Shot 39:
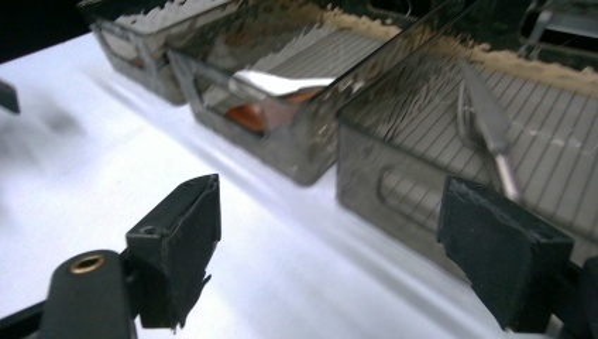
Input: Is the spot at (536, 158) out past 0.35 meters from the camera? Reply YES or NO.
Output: NO
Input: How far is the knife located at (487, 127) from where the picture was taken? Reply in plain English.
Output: Looking through the camera, the knife located at (487, 127) is about 0.243 meters away.
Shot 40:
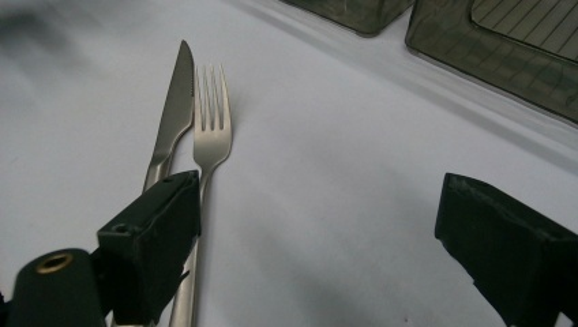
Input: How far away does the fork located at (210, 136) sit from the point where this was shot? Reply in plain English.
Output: The distance between the camera and the fork located at (210, 136) comes out to 0.180 meters.
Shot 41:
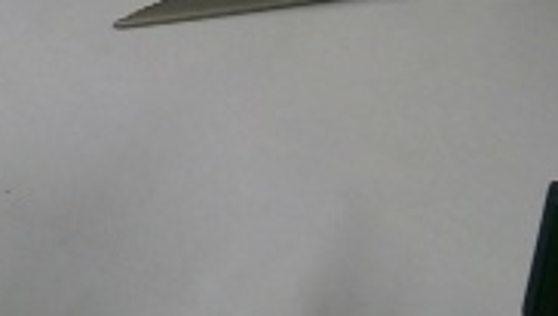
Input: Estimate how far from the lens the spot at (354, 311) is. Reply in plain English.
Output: The camera is separated from the spot at (354, 311) by 0.148 meters.
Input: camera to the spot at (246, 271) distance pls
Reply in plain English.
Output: The estimated depth of the spot at (246, 271) from the camera is 0.147 meters.
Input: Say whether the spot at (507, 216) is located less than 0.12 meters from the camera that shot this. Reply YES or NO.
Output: NO
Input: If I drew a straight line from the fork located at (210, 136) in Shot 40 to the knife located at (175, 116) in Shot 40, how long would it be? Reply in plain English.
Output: Measured in 3D, the distance from the fork located at (210, 136) in Shot 40 to the knife located at (175, 116) in Shot 40 is 0.032 meters.
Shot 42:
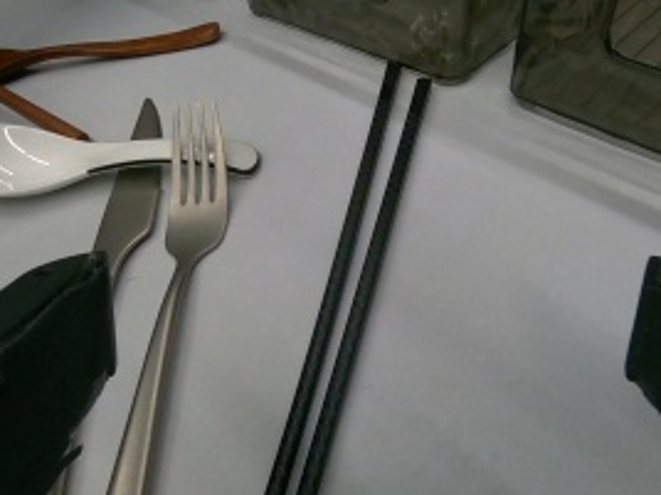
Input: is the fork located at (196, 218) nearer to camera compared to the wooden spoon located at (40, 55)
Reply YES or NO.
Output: YES
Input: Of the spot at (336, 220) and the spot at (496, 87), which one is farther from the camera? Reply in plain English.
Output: Checking the spot at (496, 87) against the spot at (336, 220), the farther from the camera turns out to be the spot at (496, 87).
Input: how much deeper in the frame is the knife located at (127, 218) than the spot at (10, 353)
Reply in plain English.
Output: Compared with the spot at (10, 353), the knife located at (127, 218) is farther from the lens by 0.141 meters.
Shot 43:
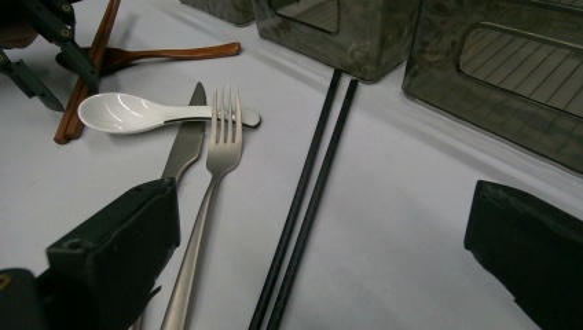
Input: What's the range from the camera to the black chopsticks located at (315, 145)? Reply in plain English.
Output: In this image, the depth of the black chopsticks located at (315, 145) is roughly 0.195 meters.
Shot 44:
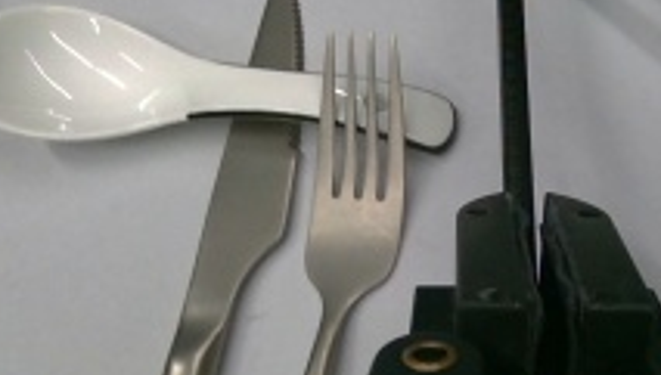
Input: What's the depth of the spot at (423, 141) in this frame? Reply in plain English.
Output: Along the camera's viewing axis, the spot at (423, 141) is 0.169 meters out.
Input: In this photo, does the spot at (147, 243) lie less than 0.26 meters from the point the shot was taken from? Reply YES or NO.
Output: YES
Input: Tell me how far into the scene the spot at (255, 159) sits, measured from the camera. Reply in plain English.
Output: The z-distance from the camera to the spot at (255, 159) is 0.183 meters.
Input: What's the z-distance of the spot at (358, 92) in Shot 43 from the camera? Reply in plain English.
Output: Looking through the camera, the spot at (358, 92) in Shot 43 is about 0.229 meters away.
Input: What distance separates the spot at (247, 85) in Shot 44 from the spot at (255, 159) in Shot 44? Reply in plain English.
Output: In the real scene, the spot at (247, 85) in Shot 44 and the spot at (255, 159) in Shot 44 are separated by 0.019 meters, point to point.
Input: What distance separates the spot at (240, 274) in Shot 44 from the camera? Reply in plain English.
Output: Looking through the camera, the spot at (240, 274) in Shot 44 is about 0.167 meters away.
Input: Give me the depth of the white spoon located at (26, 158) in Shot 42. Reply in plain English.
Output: Seen from the camera, the white spoon located at (26, 158) in Shot 42 lies at a depth of 0.223 meters.
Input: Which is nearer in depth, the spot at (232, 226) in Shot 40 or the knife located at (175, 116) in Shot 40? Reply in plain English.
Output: Of the spot at (232, 226) in Shot 40 and the knife located at (175, 116) in Shot 40, the lower depth value goes to the spot at (232, 226) in Shot 40.
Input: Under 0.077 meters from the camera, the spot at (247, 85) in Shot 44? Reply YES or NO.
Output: NO
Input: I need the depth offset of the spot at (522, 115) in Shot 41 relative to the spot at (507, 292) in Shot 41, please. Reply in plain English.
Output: The spot at (522, 115) in Shot 41 is more remote from the camera than the spot at (507, 292) in Shot 41 by 0.039 meters.
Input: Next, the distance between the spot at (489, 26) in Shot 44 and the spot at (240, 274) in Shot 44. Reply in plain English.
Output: Measured in 3D, the distance from the spot at (489, 26) in Shot 44 to the spot at (240, 274) in Shot 44 is 0.095 meters.
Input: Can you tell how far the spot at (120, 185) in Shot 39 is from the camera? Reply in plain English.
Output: From where the picture was taken, the spot at (120, 185) in Shot 39 is about 0.250 meters away.
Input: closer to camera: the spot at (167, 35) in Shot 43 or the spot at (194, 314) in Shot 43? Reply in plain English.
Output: For the spot at (167, 35) in Shot 43 versus the spot at (194, 314) in Shot 43, closer to the camera is the spot at (194, 314) in Shot 43.
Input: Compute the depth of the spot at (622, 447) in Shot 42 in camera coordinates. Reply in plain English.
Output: Judging by eye, the spot at (622, 447) in Shot 42 is 0.131 meters from the camera.
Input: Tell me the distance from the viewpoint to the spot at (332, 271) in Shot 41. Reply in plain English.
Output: The depth of the spot at (332, 271) in Shot 41 is 0.153 meters.
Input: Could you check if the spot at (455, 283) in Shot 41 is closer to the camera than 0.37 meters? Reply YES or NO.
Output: YES
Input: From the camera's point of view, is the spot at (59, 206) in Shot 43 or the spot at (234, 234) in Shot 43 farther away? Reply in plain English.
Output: Between the spot at (59, 206) in Shot 43 and the spot at (234, 234) in Shot 43, the one that lies farther from the camera is the spot at (59, 206) in Shot 43.
